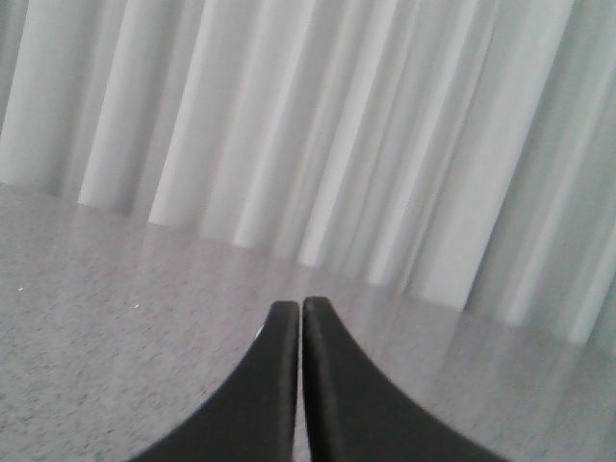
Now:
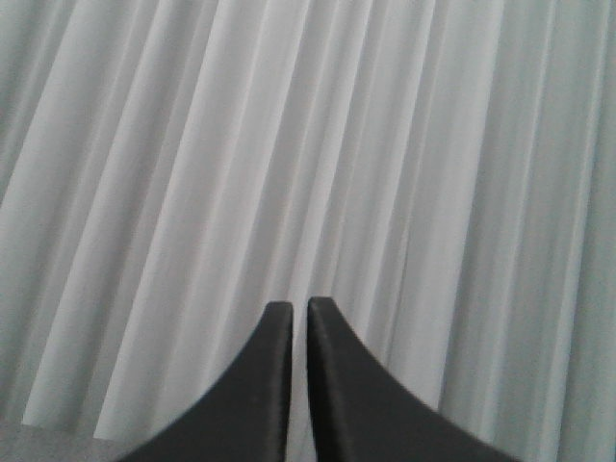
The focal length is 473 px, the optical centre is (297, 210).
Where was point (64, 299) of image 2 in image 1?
[116, 83]
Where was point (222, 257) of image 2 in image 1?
[284, 51]
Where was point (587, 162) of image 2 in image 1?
out of view
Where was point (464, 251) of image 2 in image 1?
[561, 64]
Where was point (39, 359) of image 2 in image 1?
[95, 143]
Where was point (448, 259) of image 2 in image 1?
[542, 70]
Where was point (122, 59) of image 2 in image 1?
out of view
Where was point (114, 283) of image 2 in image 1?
[166, 74]
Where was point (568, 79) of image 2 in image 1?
out of view
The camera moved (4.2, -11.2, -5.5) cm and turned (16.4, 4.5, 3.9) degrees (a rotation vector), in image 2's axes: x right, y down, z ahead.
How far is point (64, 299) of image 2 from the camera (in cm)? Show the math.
In image 1: (116, 83)
Lens distortion: small
With the camera's turn undone = (116, 83) rotated by (-16.4, -4.5, -3.9) degrees = (75, 233)
Disparity in y = 233 − 299 = -66 px
Pixels from centre = 233 − 210 = 23 px
Depth = (focal length × move down − pixels from centre × move ahead) ÷ disparity = (473 × (-11.2) − 23 × (-5.5)) ÷ (-66) = (-5297.6 − (-126.5)) ÷ (-66) = -5171.1 ÷ (-66) = 78.4 cm
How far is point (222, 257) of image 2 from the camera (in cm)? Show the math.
In image 1: (284, 51)
Lens distortion: small
With the camera's turn undone = (284, 51) rotated by (-16.4, -4.5, -3.9) degrees = (242, 194)
Disparity in y = 194 − 257 = -63 px
Pixels from centre = 194 − 210 = -16 px
Depth = (focal length × move down − pixels from centre × move ahead) ÷ disparity = (473 × (-11.2) − (-16) × (-5.5)) ÷ (-63) = (-5297.6 − 88) ÷ (-63) = -5385.6 ÷ (-63) = 85.5 cm
